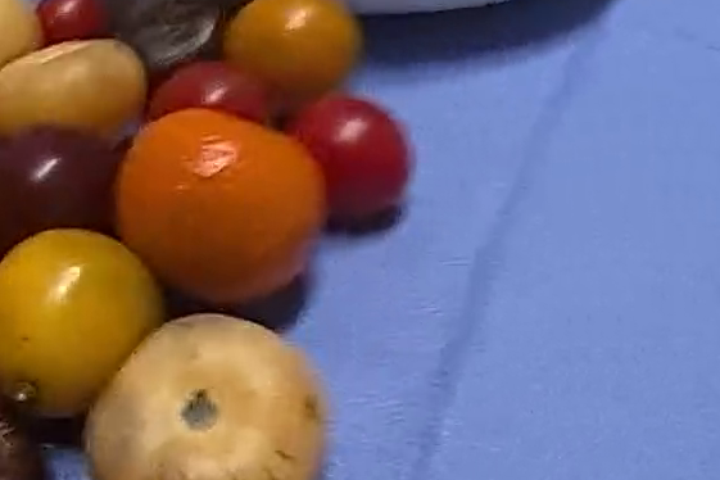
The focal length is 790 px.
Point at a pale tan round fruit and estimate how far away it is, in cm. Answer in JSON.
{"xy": [208, 438], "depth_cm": 12.7}
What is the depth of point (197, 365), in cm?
13.4
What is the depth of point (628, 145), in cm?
22.9
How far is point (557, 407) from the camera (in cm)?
17.0
